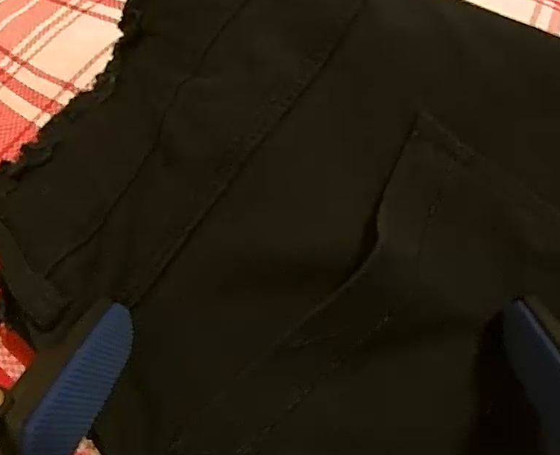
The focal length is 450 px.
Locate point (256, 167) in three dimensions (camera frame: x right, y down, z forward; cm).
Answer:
(-0.6, -1.5, 11.4)

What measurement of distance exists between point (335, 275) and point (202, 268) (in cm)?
3.2

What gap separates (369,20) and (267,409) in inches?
4.44

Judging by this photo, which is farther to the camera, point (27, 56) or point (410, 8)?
point (27, 56)

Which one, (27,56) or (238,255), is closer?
(238,255)

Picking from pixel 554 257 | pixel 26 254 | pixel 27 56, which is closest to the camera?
pixel 554 257

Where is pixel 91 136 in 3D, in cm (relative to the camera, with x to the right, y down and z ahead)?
(-5.8, -2.6, 12.6)

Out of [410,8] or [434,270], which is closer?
[434,270]

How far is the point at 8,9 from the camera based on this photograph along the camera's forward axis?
23.8 cm

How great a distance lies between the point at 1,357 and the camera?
13.3 centimetres

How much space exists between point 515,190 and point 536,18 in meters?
0.166

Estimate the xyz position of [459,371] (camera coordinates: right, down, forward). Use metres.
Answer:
(0.043, 0.036, 0.100)

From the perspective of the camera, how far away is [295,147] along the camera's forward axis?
11.5 cm

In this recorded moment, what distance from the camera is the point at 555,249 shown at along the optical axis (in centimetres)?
10.1

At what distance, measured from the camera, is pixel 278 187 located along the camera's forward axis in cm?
11.2

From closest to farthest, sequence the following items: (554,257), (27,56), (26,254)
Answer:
(554,257) < (26,254) < (27,56)

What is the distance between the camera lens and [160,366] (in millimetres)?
107

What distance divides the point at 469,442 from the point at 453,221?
0.183 ft

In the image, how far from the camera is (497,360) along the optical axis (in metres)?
0.099

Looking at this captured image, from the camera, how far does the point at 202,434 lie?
0.100 metres

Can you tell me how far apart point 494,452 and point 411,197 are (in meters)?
0.068

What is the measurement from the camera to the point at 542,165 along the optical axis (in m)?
0.108

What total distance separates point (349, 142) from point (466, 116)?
0.034 meters
